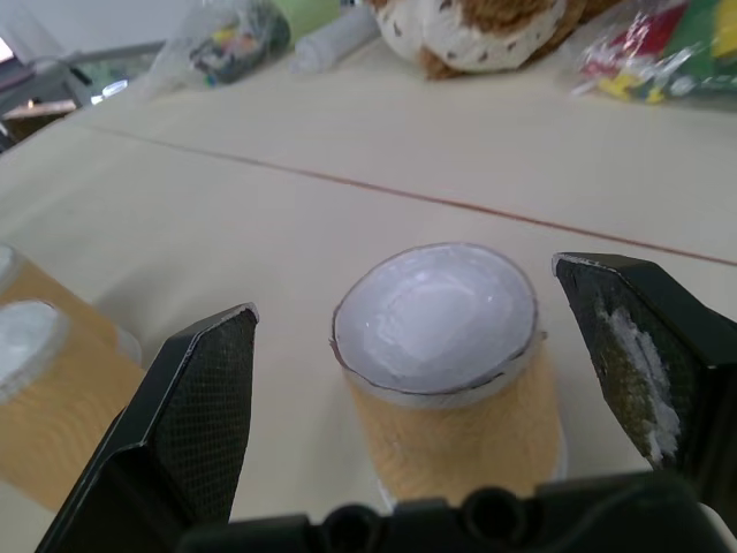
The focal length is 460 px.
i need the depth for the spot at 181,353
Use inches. roughly 2.8 in
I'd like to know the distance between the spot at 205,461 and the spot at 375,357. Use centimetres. roughly 4.8 cm
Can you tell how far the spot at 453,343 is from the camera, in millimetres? roughly 104 mm
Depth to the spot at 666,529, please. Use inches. roughly 1.7 in
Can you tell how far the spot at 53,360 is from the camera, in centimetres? roughly 14.8 cm
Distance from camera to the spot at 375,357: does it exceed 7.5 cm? yes
